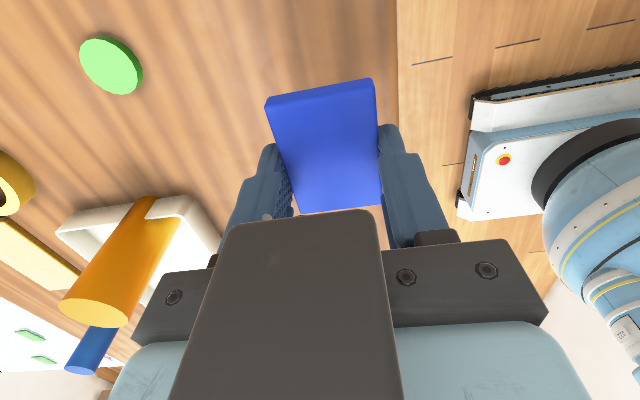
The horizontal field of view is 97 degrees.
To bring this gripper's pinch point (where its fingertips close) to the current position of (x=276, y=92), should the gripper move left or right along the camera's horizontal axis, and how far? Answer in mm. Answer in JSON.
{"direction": "left", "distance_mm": 39}

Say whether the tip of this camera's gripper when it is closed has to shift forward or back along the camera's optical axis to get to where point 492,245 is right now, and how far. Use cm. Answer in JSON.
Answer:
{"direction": "back", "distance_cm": 8.8}

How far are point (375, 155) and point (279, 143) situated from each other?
0.048 meters

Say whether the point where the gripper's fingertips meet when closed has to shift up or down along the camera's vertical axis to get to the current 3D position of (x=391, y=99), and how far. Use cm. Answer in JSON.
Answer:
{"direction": "up", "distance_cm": 5.1}

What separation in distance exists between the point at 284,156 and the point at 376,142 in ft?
0.151

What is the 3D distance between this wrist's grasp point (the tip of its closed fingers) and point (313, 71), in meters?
0.079

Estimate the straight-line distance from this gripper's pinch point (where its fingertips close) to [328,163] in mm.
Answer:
12

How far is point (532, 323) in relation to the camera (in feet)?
0.192

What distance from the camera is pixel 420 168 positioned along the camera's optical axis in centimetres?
11.0

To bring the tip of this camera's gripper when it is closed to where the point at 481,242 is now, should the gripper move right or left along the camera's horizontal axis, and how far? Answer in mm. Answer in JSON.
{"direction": "right", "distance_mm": 33}

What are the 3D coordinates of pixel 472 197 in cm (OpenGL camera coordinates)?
(58.1, 1.0, -107.8)

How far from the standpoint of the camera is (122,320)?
0.221 m

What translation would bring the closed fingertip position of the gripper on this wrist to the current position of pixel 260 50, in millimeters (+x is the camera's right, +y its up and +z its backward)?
(-47, 76, -34)

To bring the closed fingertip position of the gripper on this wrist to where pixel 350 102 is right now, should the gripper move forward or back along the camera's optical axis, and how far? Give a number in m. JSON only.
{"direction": "back", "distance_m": 0.033}

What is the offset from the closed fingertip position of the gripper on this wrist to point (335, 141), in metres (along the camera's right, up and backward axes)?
(0.001, 0.004, 0.020)

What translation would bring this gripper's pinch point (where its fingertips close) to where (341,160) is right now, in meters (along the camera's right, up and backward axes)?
(0.004, -0.004, 0.012)

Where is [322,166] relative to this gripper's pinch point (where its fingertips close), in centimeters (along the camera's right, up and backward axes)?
(-0.5, -0.7, 1.0)

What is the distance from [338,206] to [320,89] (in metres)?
0.067

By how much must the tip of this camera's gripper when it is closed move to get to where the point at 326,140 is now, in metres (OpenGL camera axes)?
(-0.003, 0.004, 0.020)

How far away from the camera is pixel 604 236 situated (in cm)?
66.4
